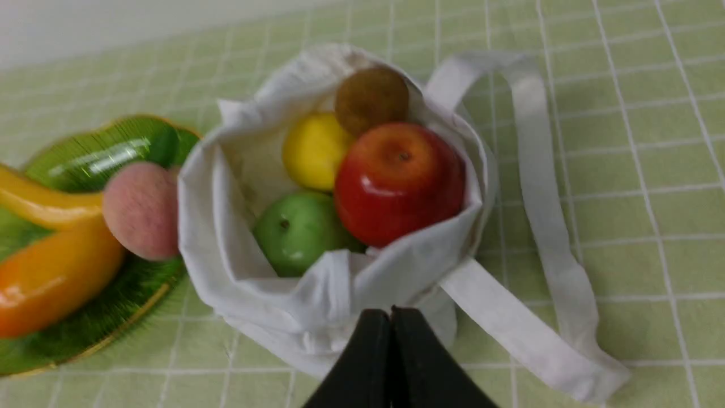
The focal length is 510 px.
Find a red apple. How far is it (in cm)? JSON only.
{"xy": [401, 173], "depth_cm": 27.9}
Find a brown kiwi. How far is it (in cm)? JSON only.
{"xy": [371, 98], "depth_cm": 32.4}
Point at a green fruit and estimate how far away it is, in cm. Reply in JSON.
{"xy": [298, 231], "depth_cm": 31.9}
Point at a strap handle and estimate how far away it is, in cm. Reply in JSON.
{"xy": [567, 360], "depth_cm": 27.0}
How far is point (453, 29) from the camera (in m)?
0.510
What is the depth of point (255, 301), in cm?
27.6
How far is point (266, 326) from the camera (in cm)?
27.3
